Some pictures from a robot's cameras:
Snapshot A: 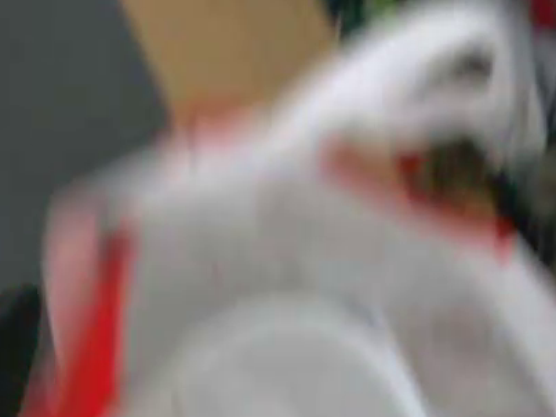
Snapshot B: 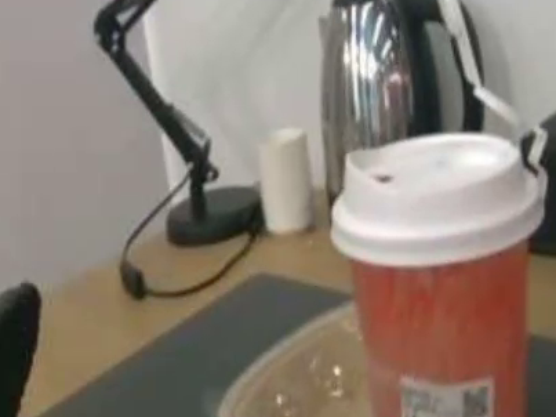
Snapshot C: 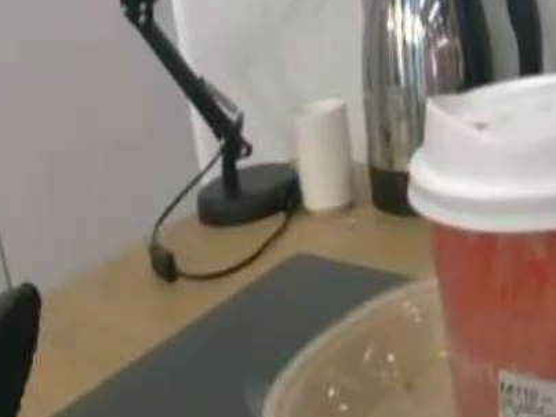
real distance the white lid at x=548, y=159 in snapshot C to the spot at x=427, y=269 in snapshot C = 0.463 meters
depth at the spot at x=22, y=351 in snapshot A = 0.111 meters
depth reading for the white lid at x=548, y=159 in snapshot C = 0.204 meters
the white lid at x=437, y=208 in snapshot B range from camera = 0.259 meters
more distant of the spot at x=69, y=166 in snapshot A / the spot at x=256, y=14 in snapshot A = the spot at x=256, y=14 in snapshot A
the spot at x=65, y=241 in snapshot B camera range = 1.357 meters
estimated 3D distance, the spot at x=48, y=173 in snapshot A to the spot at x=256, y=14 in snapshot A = 0.291 meters
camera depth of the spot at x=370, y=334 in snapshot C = 0.439 meters
